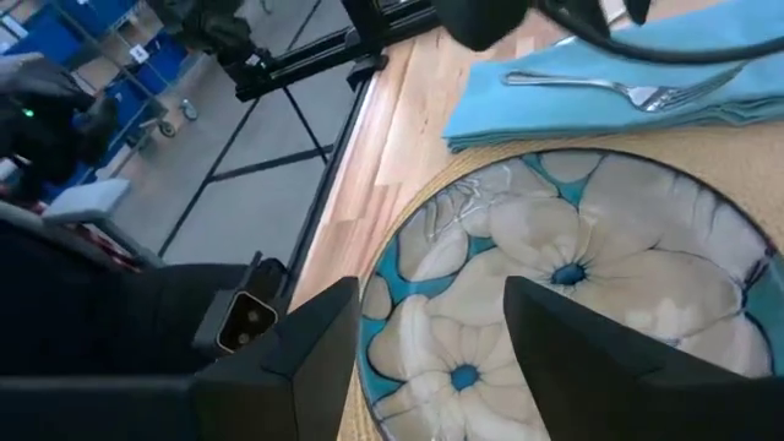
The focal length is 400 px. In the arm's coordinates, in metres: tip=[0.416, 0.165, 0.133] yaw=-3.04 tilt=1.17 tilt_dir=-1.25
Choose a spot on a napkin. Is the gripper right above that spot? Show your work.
Napkin: at (505, 112)
Where the gripper would land: (534, 422)
Gap right in the image ≈ 0.033 m (measured in the arm's xy plane; from this camera angle, the point appears left of the landing spot)
Gap up in the image ≈ 0.228 m
Image right, in the arm's axes = (cos(yaw), sin(yaw)) = (cos(-3.04), sin(-3.04)) = (-0.995, -0.101)
Image up, in the arm's axes = (-sin(yaw), cos(yaw)) = (0.101, -0.995)
Move = gap right × image right + gap up × image up = 0.033 × (-0.995, -0.101) + 0.228 × (0.101, -0.995) = (-0.010, -0.230) m
Goal = tip + move = (0.416, 0.165) + (-0.010, -0.230) = (0.406, -0.065) m
Distance to move = √((-0.010)² + (-0.230)²) = 0.230 m
Lined up (within 0.02 m)? 0.230 ≥ 0.02, so no
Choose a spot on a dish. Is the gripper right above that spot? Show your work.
Dish: at (586, 219)
Where the gripper would land: (534, 422)
Gap right in the image ≈ 0.057 m
Gap up in the image ≈ 0.105 m
Image right, in the arm's axes = (cos(yaw), sin(yaw)) = (cos(-3.04), sin(-3.04)) = (-0.995, -0.101)
Image up, in the arm's axes = (-sin(yaw), cos(yaw)) = (0.101, -0.995)
Move = gap right × image right + gap up × image up = 0.057 × (-0.995, -0.101) + 0.105 × (0.101, -0.995) = (-0.046, -0.110) m
Goal = tip + move = (0.416, 0.165) + (-0.046, -0.110) = (0.370, 0.055) m
Distance to move = √((-0.046)² + (-0.110)²) = 0.119 m
Lined up (within 0.02 m)? 0.119 ≥ 0.02, so no
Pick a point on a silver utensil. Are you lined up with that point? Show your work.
Silver utensil: at (652, 98)
Where the gripper would land: (534, 422)
Gap right in the image ≈ 0.125 m
Gap up in the image ≈ 0.184 m
Image right, in the arm's axes = (cos(yaw), sin(yaw)) = (cos(-3.04), sin(-3.04)) = (-0.995, -0.101)
Image up, in the arm's axes = (-sin(yaw), cos(yaw)) = (0.101, -0.995)
Move = gap right × image right + gap up × image up = 0.125 × (-0.995, -0.101) + 0.184 × (0.101, -0.995) = (-0.106, -0.196) m
Goal = tip + move = (0.416, 0.165) + (-0.106, -0.196) = (0.310, -0.031) m
Distance to move = √((-0.106)² + (-0.196)²) = 0.223 m
Lined up (within 0.02 m)? 0.223 ≥ 0.02, so no
